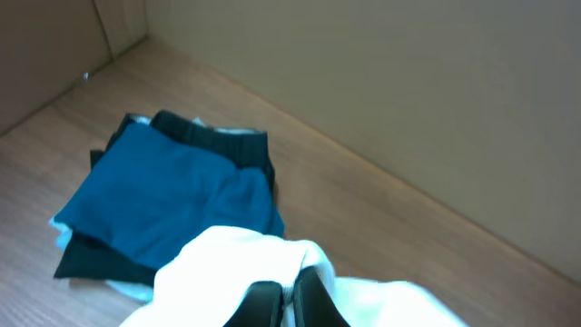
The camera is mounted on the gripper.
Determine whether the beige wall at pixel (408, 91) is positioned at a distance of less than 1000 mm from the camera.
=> yes
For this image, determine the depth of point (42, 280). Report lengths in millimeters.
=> 403
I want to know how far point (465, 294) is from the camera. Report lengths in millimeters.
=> 561
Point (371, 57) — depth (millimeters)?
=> 480
